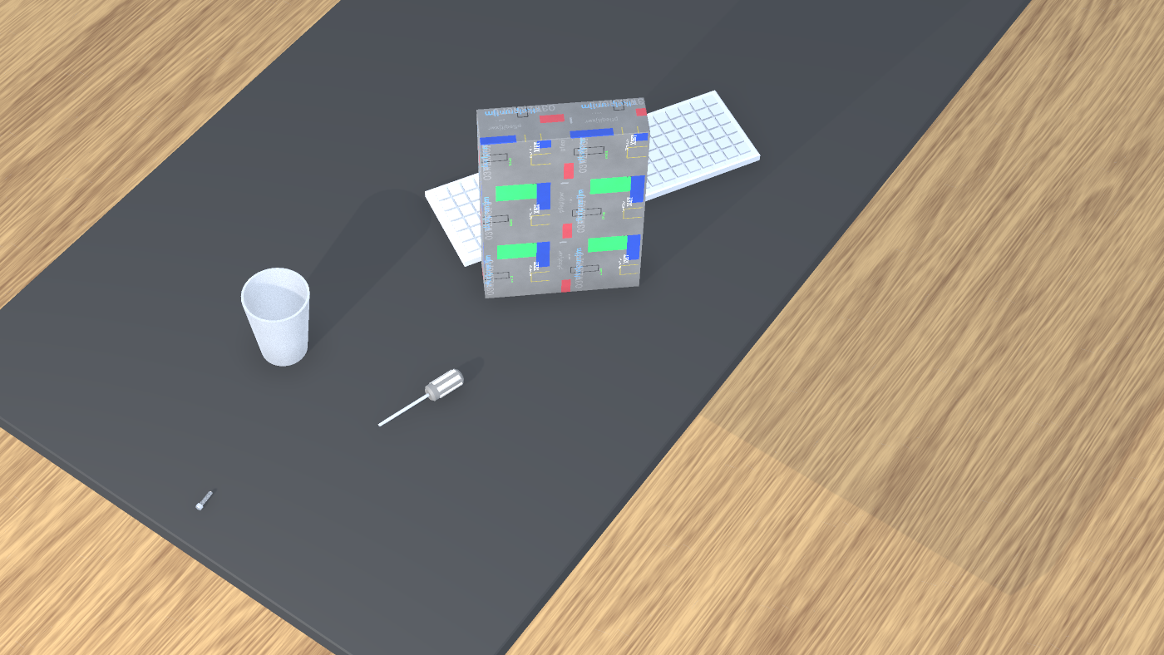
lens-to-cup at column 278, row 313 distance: 2.47 metres.
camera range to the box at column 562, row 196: 2.39 metres.
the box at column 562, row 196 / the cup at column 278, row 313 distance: 0.39 metres.
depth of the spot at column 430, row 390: 2.42 metres.
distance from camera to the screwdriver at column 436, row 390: 2.43 metres.
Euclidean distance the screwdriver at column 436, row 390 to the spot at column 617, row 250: 0.29 metres.
